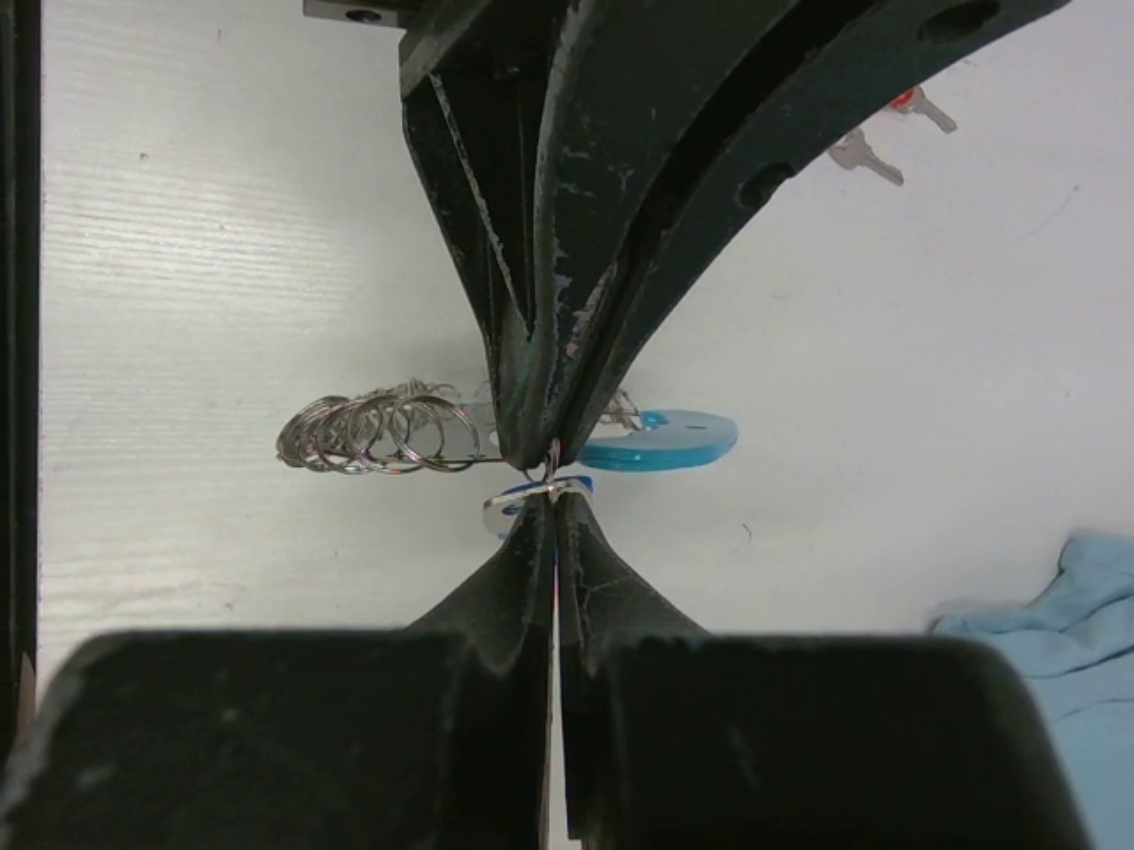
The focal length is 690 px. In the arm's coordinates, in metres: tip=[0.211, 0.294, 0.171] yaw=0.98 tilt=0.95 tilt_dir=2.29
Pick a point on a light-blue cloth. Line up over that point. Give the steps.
Light-blue cloth: at (1069, 641)
Spot straight below the gripper: (433, 472)
Error right in the picture: about 0.331 m
Error up in the picture: about -0.095 m
Picture right, in the arm's axes = (cos(yaw), sin(yaw)) = (cos(0.98), sin(0.98)) = (0.557, 0.830)
Picture up, in the arm's axes = (-sin(yaw), cos(yaw)) = (-0.830, 0.557)
Move = error right * picture right + error up * picture up = 0.331 * (0.557, 0.830) + (-0.095) * (-0.830, 0.557) = (0.263, 0.222) m
Target = tip + move = (0.211, 0.294) + (0.263, 0.222) = (0.474, 0.516) m
Length of the move = sqrt(0.263^2 + 0.222^2) = 0.344 m
Lined up before the move (within 0.02 m)? 0.344 >= 0.02, so no
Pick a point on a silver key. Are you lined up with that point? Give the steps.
Silver key: at (853, 151)
Spot straight below the gripper: (433, 472)
Error right in the picture: about 0.226 m
Error up in the picture: about 0.171 m
Picture right, in the arm's axes = (cos(yaw), sin(yaw)) = (cos(0.98), sin(0.98)) = (0.557, 0.830)
Picture up, in the arm's axes = (-sin(yaw), cos(yaw)) = (-0.830, 0.557)
Move = error right * picture right + error up * picture up = 0.226 * (0.557, 0.830) + 0.171 * (-0.830, 0.557) = (-0.016, 0.283) m
Target = tip + move = (0.211, 0.294) + (-0.016, 0.283) = (0.195, 0.577) m
Length of the move = sqrt((-0.016)^2 + 0.283^2) = 0.283 m
Lined up (within 0.02 m)? 0.283 >= 0.02, so no
